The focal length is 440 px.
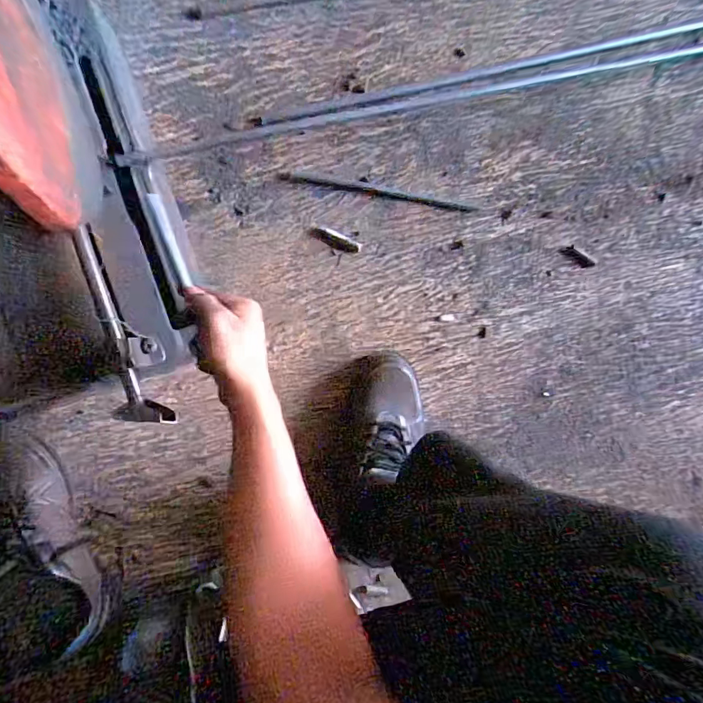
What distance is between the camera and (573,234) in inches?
27.06

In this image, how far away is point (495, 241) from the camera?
2.187 feet

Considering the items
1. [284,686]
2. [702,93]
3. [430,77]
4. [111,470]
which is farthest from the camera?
[702,93]

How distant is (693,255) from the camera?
29.35 inches

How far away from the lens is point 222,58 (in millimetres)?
605

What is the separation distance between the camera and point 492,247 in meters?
0.667

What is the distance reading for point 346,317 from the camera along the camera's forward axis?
0.630 m

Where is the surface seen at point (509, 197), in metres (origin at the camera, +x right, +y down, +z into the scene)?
(0.239, -0.234, 0.668)

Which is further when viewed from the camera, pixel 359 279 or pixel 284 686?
pixel 359 279

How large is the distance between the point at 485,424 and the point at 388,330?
20.6 centimetres

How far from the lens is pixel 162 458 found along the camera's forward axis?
23.18 inches

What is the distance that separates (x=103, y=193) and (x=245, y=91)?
0.802 feet

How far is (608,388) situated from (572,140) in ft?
1.283

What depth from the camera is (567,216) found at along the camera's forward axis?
0.686 meters

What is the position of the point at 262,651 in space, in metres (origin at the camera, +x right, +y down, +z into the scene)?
(-0.059, 0.199, 0.293)

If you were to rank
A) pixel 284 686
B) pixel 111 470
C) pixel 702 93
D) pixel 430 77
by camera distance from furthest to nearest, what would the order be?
pixel 702 93 > pixel 430 77 > pixel 111 470 > pixel 284 686

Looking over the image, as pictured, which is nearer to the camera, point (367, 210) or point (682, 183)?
point (367, 210)

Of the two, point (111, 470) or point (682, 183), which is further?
point (682, 183)

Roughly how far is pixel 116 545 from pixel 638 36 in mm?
1055

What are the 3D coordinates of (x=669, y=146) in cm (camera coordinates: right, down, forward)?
(52.0, -33.5, 72.1)

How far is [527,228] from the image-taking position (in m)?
0.675

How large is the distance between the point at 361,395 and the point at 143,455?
0.299m

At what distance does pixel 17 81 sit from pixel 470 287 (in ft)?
1.824
